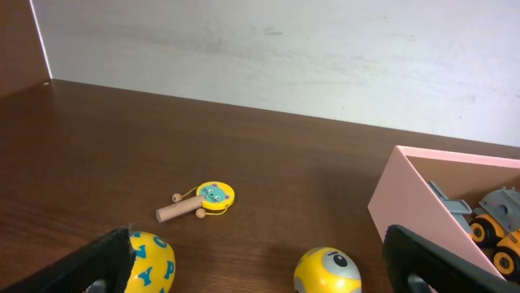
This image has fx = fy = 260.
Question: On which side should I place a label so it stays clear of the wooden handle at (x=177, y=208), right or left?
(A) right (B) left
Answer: A

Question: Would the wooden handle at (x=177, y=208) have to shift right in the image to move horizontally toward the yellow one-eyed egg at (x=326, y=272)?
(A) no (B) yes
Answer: B

